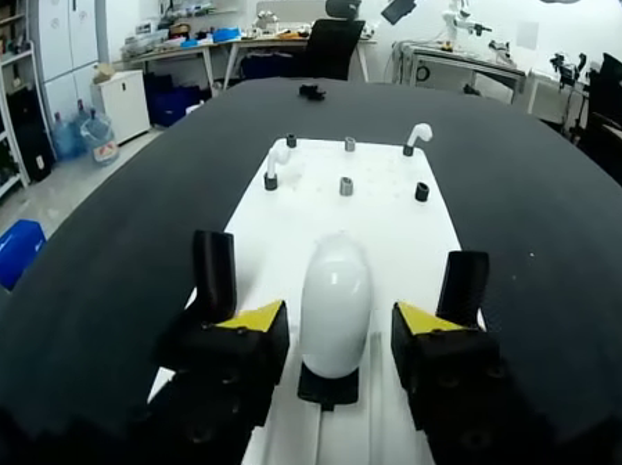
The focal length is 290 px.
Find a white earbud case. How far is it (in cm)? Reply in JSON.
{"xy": [337, 303], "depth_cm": 8.6}
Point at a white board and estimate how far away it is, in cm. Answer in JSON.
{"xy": [380, 220], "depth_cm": 20.5}
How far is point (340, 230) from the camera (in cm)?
19.4
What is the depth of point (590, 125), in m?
1.37
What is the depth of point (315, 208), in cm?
21.3
